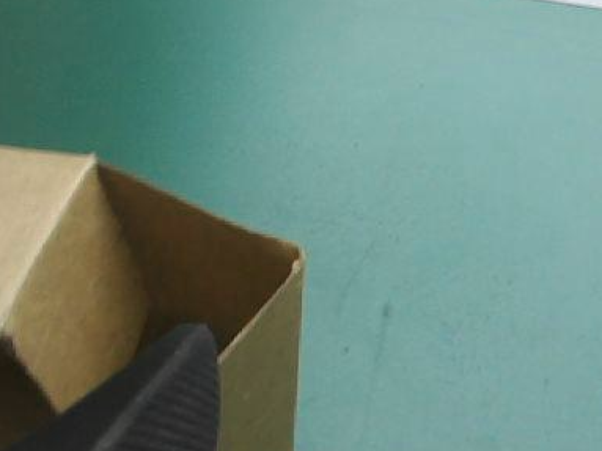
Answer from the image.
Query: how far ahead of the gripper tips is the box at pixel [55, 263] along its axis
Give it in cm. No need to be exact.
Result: roughly 18 centimeters
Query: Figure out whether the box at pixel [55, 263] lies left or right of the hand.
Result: left
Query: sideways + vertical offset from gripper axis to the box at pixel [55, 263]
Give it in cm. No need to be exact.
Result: left 15 centimeters; down 7 centimeters
